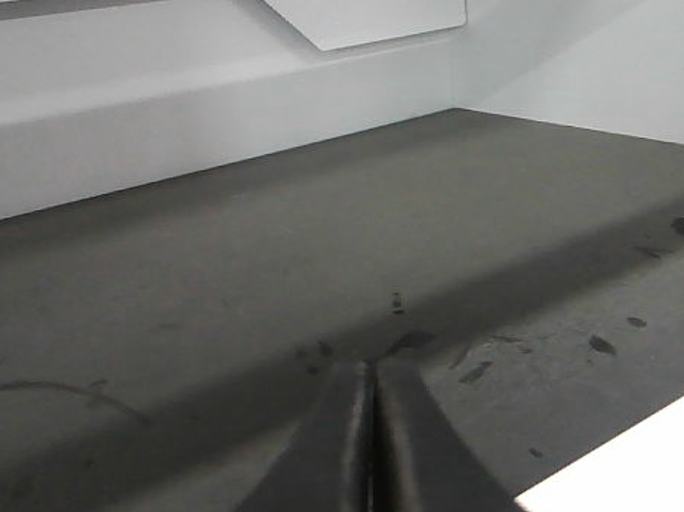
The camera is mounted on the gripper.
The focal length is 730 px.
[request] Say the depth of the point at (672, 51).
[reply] Estimated at 85.0 cm.
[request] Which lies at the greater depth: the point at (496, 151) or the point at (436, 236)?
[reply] I'd go with the point at (496, 151).
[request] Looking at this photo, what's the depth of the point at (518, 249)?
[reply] It's 64.3 cm away.
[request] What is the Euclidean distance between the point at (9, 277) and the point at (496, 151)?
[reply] About 58.3 cm.
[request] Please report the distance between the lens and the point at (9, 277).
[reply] Looks like 72.6 cm.
